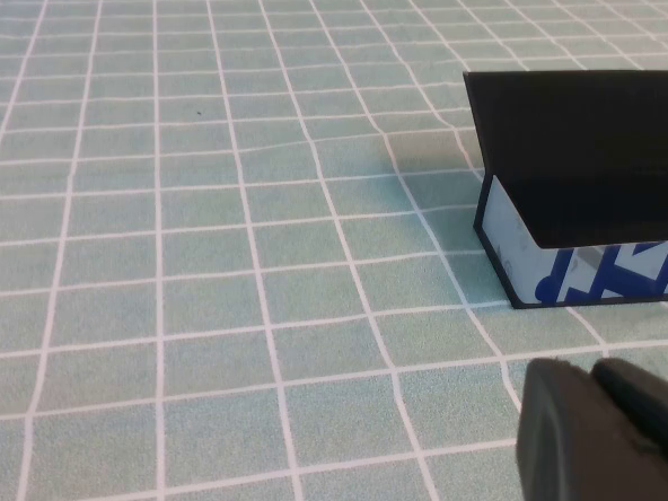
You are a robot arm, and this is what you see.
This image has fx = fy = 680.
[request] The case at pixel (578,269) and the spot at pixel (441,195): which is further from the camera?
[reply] spot at pixel (441,195)
